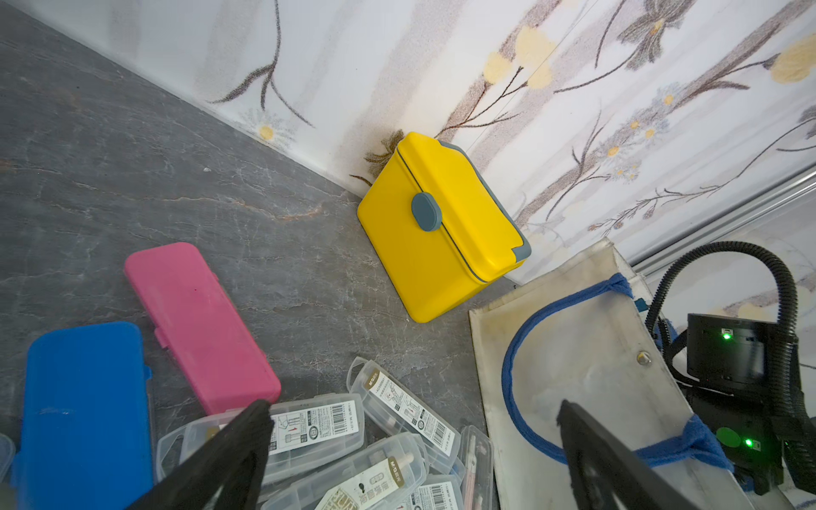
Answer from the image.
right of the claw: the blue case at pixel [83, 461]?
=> no
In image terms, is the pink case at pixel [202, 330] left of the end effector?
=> yes
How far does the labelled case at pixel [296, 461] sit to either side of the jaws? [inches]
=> For the labelled case at pixel [296, 461]: 3.3 in left.
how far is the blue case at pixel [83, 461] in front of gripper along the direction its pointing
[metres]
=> Roughly 0.031 m.
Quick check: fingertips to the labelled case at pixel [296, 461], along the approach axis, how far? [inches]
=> 2.1 in in the pointing direction.
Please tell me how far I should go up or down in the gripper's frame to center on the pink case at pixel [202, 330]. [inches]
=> The up/down move of the end effector in its own frame that lines it up with the pink case at pixel [202, 330] is 2.6 in down.
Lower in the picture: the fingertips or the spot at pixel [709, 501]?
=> The spot at pixel [709, 501] is lower in the picture.
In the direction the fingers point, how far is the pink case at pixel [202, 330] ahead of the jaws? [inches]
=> About 4.5 in, forward only.
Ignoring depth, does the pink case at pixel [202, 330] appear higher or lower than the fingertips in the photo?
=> The pink case at pixel [202, 330] is higher in the photo.
